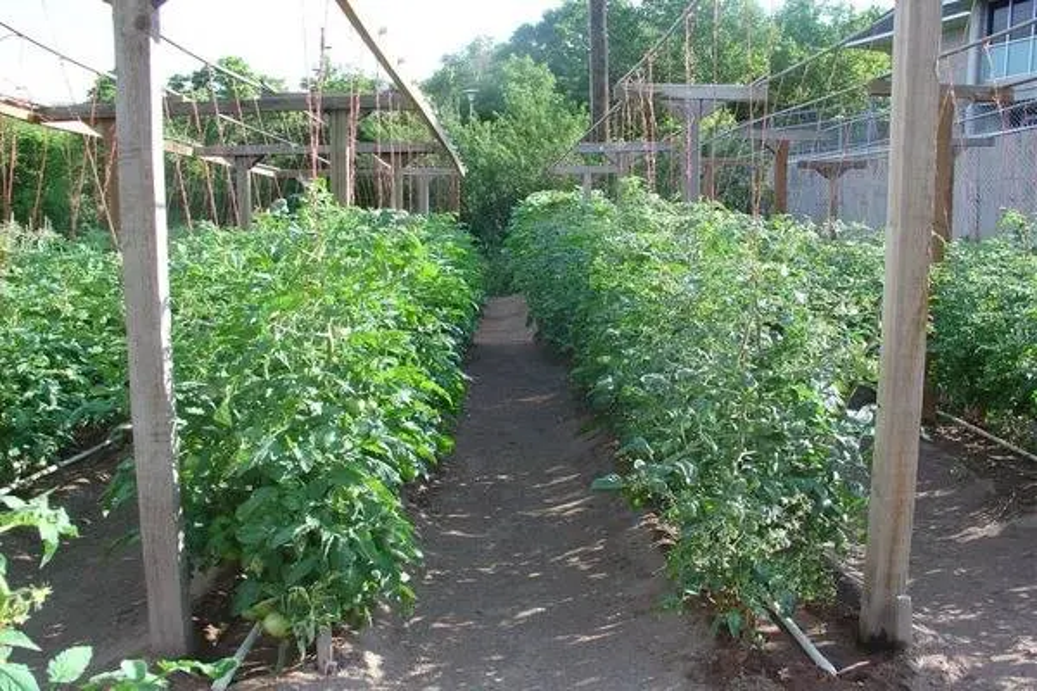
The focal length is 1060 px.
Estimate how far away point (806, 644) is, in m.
4.14
